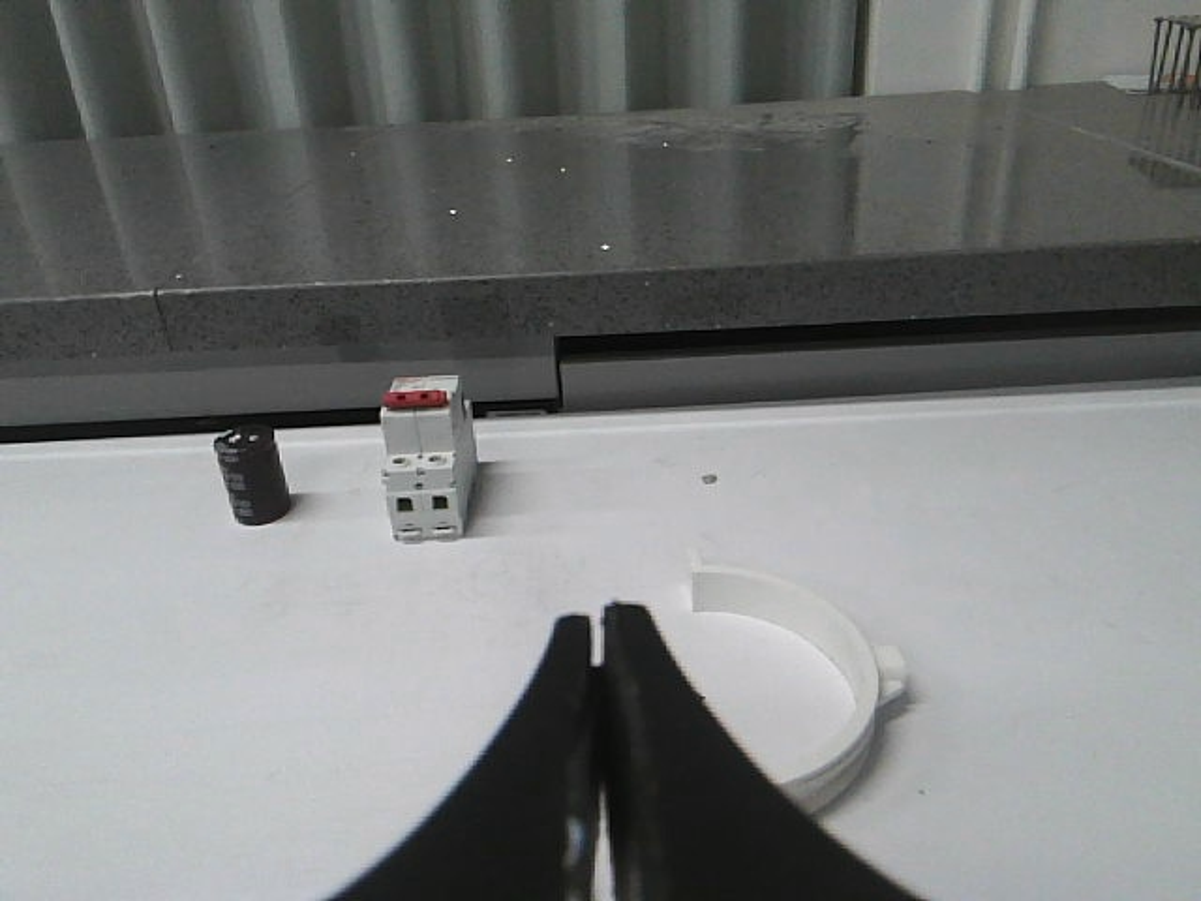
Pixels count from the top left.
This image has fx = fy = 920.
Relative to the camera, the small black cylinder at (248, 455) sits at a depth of 47.6 cm.
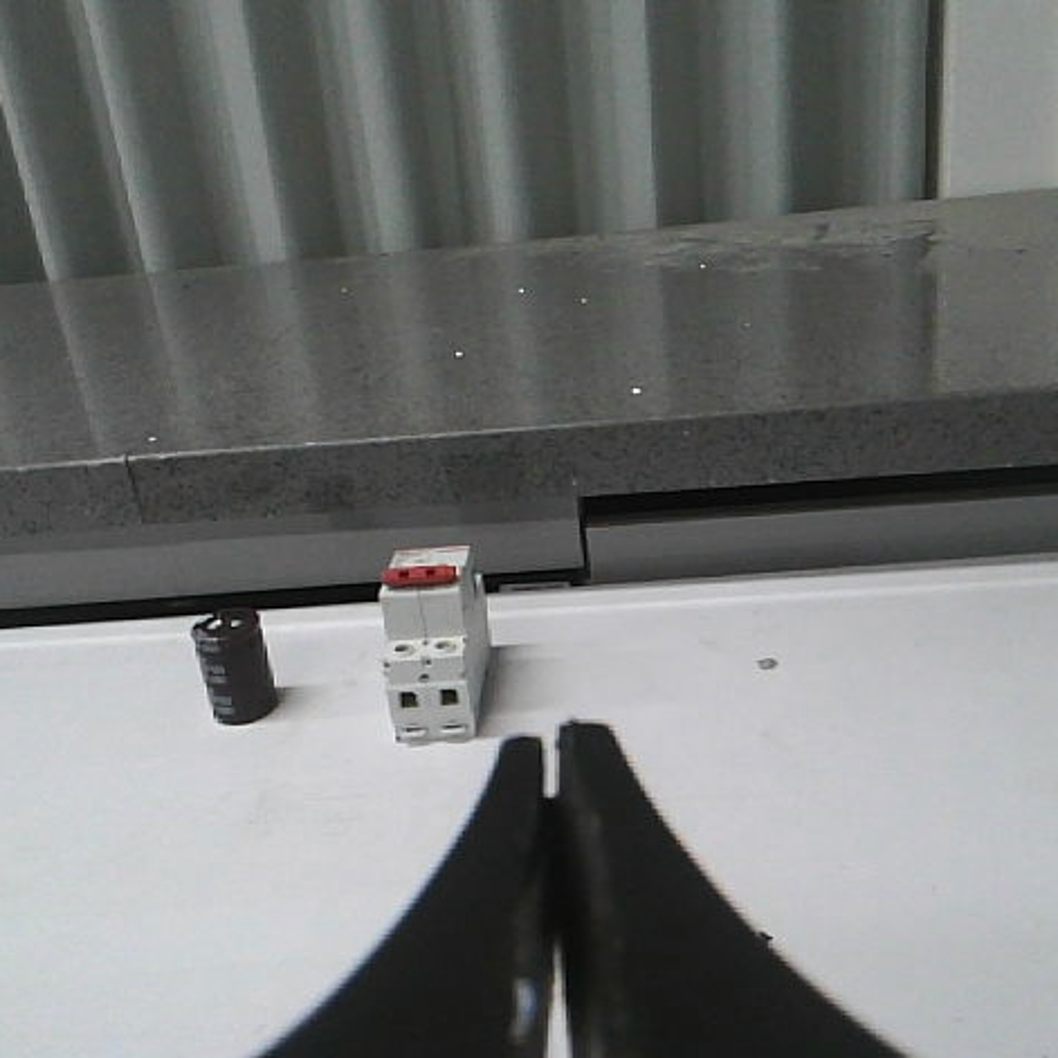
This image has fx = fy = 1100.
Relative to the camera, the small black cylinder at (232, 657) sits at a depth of 49.4 cm.
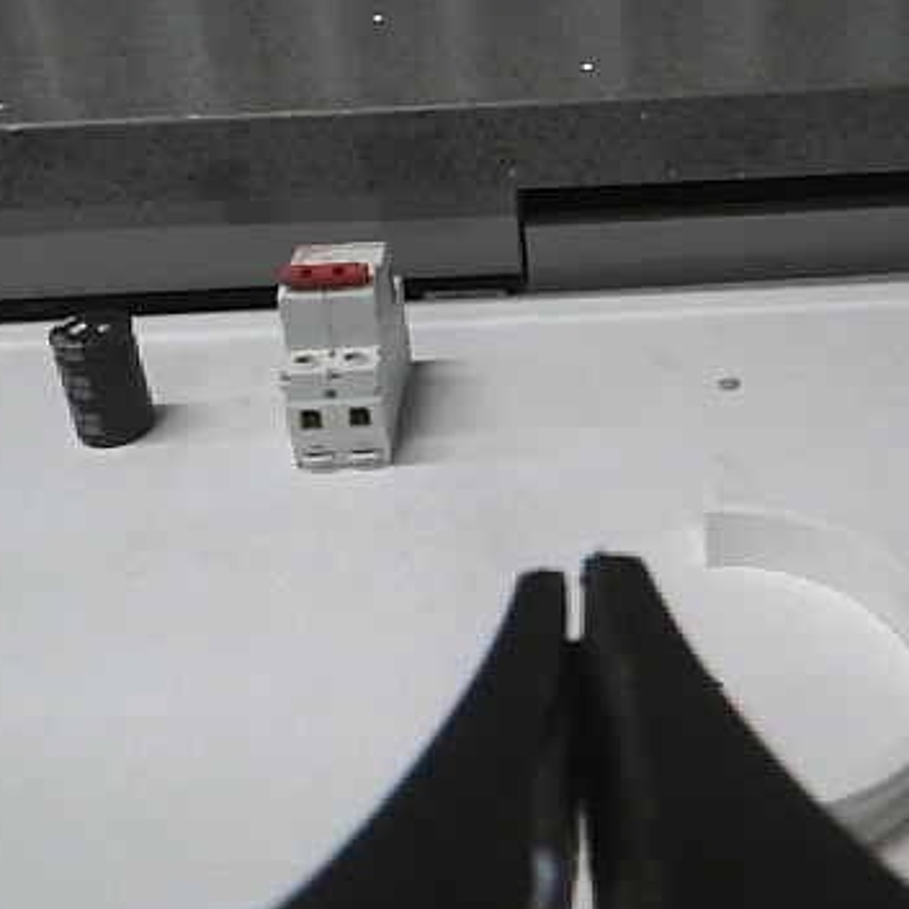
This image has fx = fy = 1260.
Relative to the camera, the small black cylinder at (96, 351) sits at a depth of 47.5 cm.
